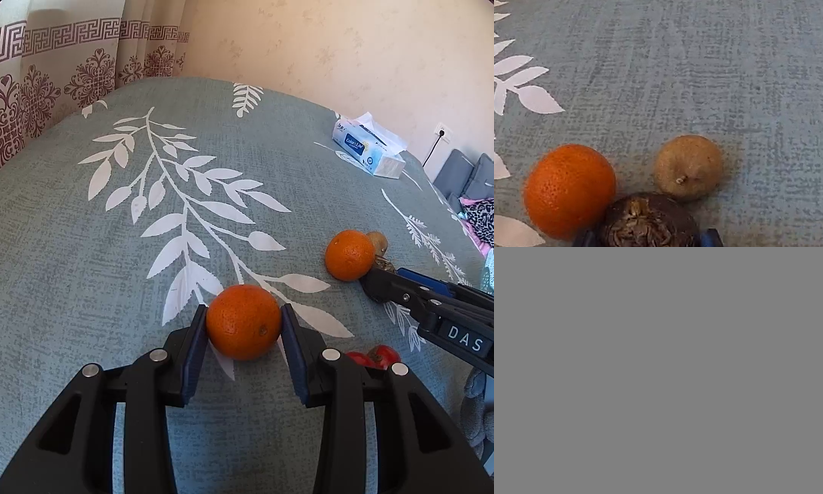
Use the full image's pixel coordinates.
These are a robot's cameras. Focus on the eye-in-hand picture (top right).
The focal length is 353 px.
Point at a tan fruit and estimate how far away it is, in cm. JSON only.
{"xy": [687, 168], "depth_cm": 13.5}
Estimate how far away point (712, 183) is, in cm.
13.9
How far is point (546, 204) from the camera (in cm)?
12.8
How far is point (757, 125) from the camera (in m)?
0.164
